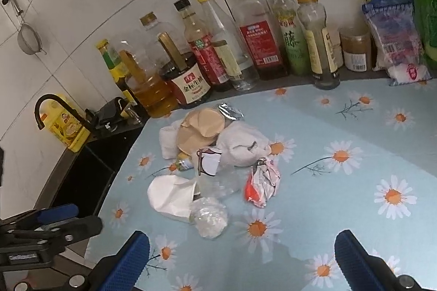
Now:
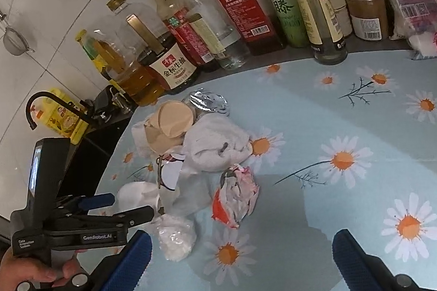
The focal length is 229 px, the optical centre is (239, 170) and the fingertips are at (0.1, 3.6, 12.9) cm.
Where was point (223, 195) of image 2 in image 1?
[256, 179]
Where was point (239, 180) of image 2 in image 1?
[268, 167]
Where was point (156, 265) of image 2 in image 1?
[188, 245]
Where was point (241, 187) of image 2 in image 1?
[270, 173]
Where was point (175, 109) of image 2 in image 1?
[210, 114]
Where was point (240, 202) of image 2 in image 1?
[268, 185]
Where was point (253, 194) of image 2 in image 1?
[278, 179]
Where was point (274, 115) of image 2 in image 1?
[285, 126]
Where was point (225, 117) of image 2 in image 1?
[249, 124]
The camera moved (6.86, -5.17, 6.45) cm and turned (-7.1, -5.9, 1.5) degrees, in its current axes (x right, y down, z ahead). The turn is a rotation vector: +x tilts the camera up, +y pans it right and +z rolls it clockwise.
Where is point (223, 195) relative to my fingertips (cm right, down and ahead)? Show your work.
In image 1: (256, 179)
Lens distortion: small
Corrected for the turn = (256, 179) rotated by (7.1, 5.9, -1.5) degrees = (280, 150)
Parallax in x = 280 − 223 = 57 px
Pixels from centre = 280 − 239 = 41 px
Depth = (focal length × move right − pixels from centre × move ahead) / parallax = (229 × 6.86 − 41 × 6.45) / 57 = (1570.94 − 264.45) / 57 = 1306.49 / 57 = 22.9 cm
Right of the camera = (x − centre x) × depth / focal length = (223 − 239) × 22.9 / 229 = -1.6 cm
Down from the camera = (y − centre y) × depth / focal length = (195 − 170) × 22.9 / 229 = 2.5 cm
From the fingertips = (right, down, depth) − fingertips = (-1.6, 2.5, 22.9) − (0.1, 3.6, 12.9) = (-1.7, -1.1, 10.0) cm
Would closing now pinch that exact spot? no
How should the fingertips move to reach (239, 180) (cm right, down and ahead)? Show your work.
In image 1: (268, 167)
Lens distortion: small
Corrected for the turn = (268, 167) rotated by (7.1, 5.9, -1.5) degrees = (292, 137)
Parallax in x = 292 − 239 = 53 px
Pixels from centre = 292 − 239 = 53 px
Depth = (focal length × move right − pixels from centre × move ahead) / parallax = (229 × 6.86 − 53 × 6.45) / 53 = (1570.94 − 341.85) / 53 = 1229.09 / 53 = 23.2 cm
Right of the camera = (x − centre x) × depth / focal length = (239 − 239) × 23.2 / 229 = 0.0 cm
Down from the camera = (y − centre y) × depth / focal length = (180 − 170) × 23.2 / 229 = 1.0 cm
From the fingertips = (right, down, depth) − fingertips = (0.0, 1.0, 23.2) − (0.1, 3.6, 12.9) = (-0.1, -2.6, 10.3) cm
Would closing now pinch that exact spot? no
